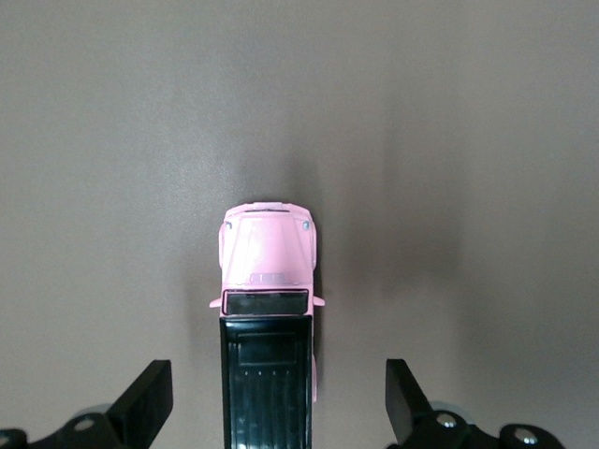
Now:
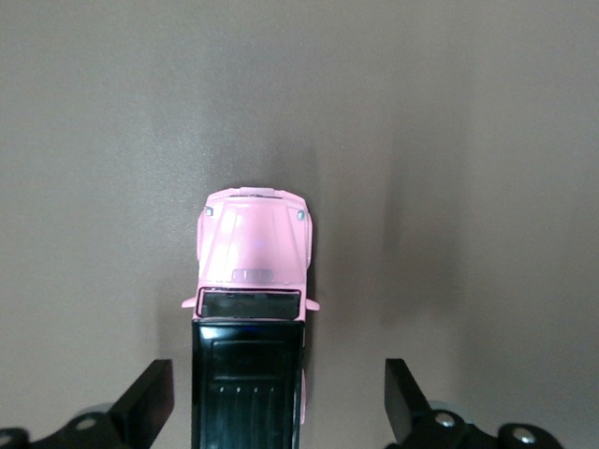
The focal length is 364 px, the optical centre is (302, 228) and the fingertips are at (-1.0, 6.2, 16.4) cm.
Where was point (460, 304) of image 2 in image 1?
[455, 290]
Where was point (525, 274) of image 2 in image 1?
[512, 263]
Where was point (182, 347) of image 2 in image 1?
[211, 340]
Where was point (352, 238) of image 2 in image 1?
[352, 239]
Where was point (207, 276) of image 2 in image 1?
[229, 280]
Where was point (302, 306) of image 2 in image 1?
[310, 302]
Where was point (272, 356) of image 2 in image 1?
[286, 345]
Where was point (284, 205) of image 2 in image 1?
[291, 217]
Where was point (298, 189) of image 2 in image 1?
[303, 199]
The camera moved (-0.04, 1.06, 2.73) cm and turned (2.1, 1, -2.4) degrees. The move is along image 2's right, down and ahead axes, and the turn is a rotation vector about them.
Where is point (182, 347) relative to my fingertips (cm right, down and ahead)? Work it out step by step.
In image 1: (211, 340)
Lens distortion: small, but there's too little parallax to triangulate reliably
Estimated depth ~ 18.0 cm
Right of the camera = (x - centre x) * depth / focal length = (182 - 302) * 18.0 / 364 = -5.9 cm
Down from the camera = (y - centre y) * depth / focal length = (347 - 228) * 18.0 / 364 = 5.9 cm
From the fingertips = (right, down, depth) - fingertips = (-5.9, 5.9, 18.0) - (-1.0, 6.2, 16.4) = (-4.9, -0.3, 1.6) cm
Would the fingertips close on that exact spot? no
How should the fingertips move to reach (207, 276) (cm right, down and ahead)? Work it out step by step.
In image 1: (229, 280)
Lens distortion: small
Without the rotation = (229, 280) rotated by (-2.1, -1, 2.4) degrees = (220, 291)
Disparity in y = 291 - 276 = 15 px
Pixels from centre = 291 - 228 = 63 px
Depth = (focal length * move down - pixels from centre * move ahead) / disparity = (364 * 1.06 - 63 * 2.73) / 15 = (385.84 - 171.99) / 15 = 213.85 / 15 = 14.3 cm
Right of the camera = (x - centre x) * depth / focal length = (207 - 302) * 14.3 / 364 = -3.7 cm
Down from the camera = (y - centre y) * depth / focal length = (276 - 228) * 14.3 / 364 = 1.9 cm
From the fingertips = (right, down, depth) - fingertips = (-3.7, 1.9, 14.3) - (-1.0, 6.2, 16.4) = (-2.7, -4.3, -2.1) cm
Would the fingertips close on that exact spot? no
